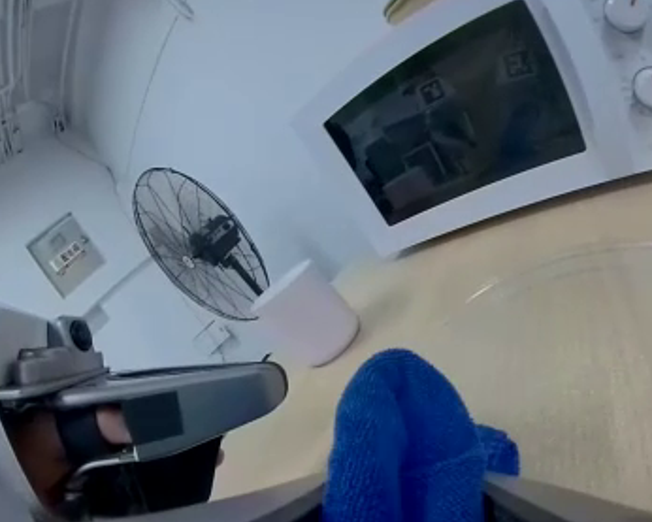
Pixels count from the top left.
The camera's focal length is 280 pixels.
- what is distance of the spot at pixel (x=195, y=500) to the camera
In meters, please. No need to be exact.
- Looks like 0.13 meters.
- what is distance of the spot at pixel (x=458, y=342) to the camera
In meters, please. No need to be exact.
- Looks like 0.19 meters.
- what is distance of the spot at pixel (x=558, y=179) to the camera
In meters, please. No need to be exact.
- Looks like 0.25 meters.
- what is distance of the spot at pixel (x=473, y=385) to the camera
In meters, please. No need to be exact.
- Looks like 0.14 meters.
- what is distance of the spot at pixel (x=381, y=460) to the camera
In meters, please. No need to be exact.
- Looks like 0.07 meters.
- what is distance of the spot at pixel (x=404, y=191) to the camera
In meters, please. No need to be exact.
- Looks like 0.37 meters.
